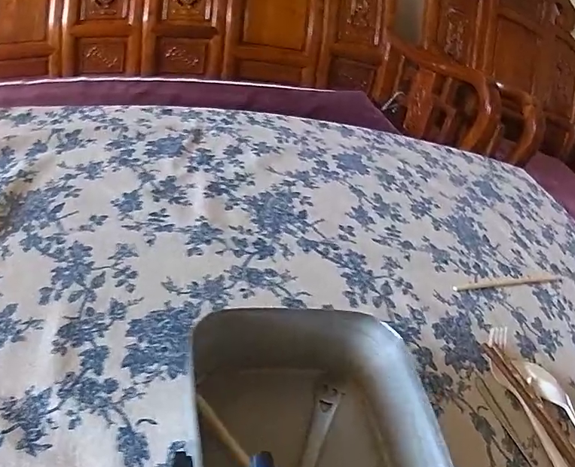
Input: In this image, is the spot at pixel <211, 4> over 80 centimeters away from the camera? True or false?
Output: true
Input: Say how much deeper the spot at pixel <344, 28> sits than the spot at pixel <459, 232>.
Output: approx. 75.9 centimeters
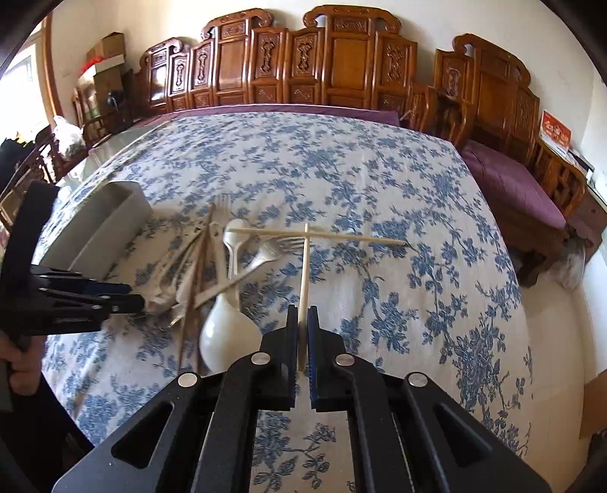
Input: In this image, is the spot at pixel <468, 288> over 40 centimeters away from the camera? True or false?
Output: false
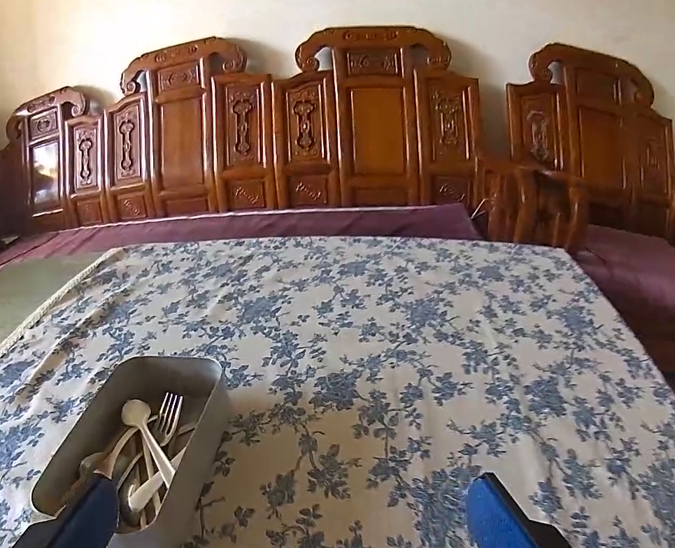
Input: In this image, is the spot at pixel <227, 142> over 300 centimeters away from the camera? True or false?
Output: false
